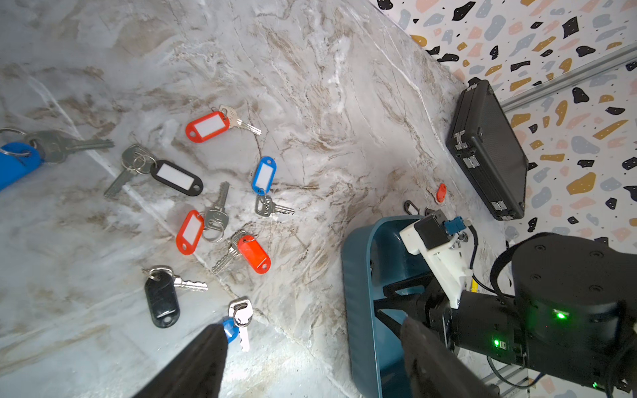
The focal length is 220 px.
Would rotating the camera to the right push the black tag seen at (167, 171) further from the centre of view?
yes
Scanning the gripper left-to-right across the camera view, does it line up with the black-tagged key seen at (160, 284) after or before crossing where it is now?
before
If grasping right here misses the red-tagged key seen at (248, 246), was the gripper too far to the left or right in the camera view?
right
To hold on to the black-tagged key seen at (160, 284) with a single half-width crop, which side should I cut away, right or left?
right
